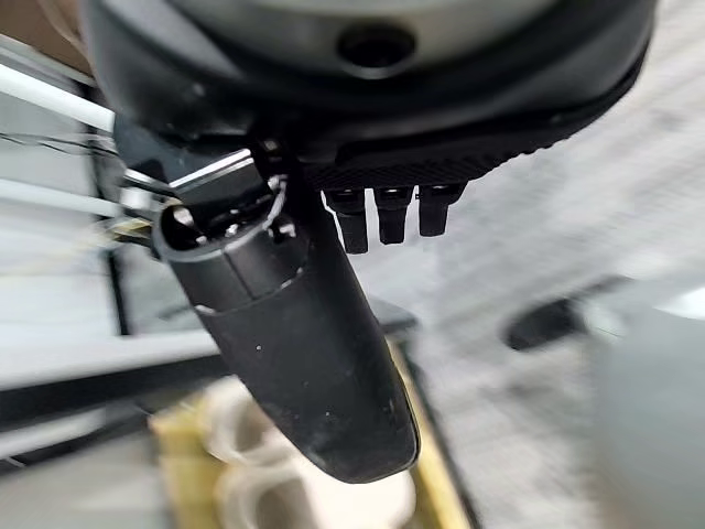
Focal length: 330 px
Tell me how far it is between the spot at pixel (199,207) and the spot at pixel (368,326). (Unit: millimeters) Use a full sentence.
=> The segment joining the spot at pixel (199,207) and the spot at pixel (368,326) has a length of 43 millimeters.
Which one is less deep in the scene, the spot at pixel (532,295) or the spot at pixel (405,247)? Use a full sentence.
=> The nearer to the camera, of the spot at pixel (532,295) and the spot at pixel (405,247), is the spot at pixel (532,295).
Between the spot at pixel (564,54) and the spot at pixel (592,140), what's closest to the camera? Use a full sentence.
=> When the spot at pixel (564,54) and the spot at pixel (592,140) are compared by distance to the camera, the closer is the spot at pixel (564,54).
What's the distance from my viewpoint to the spot at pixel (368,326)? (Unit: millimeters) Use a full sentence.
=> Measured from the camera, the spot at pixel (368,326) is 77 millimeters away.
Seen from the camera, which is farther off, the spot at pixel (491,322) or the spot at pixel (199,207)? Use a full sentence.
=> Of the spot at pixel (491,322) and the spot at pixel (199,207), the camera is farther from the spot at pixel (491,322).
